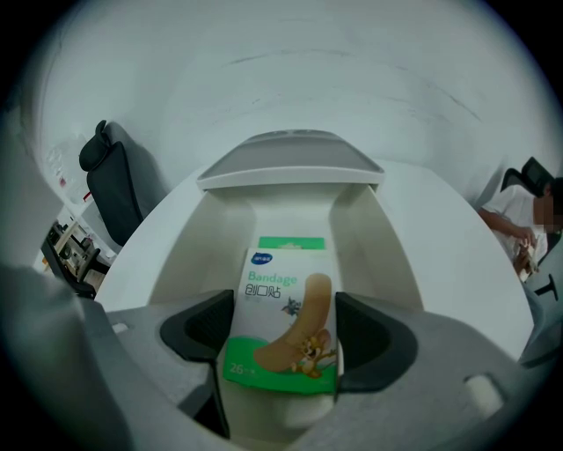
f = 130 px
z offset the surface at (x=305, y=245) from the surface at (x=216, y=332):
71 mm
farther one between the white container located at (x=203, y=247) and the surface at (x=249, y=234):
The surface at (x=249, y=234)
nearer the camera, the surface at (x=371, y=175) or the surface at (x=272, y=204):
The surface at (x=371, y=175)
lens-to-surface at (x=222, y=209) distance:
146 mm
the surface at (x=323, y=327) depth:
70 mm
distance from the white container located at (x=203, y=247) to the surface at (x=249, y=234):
52 mm
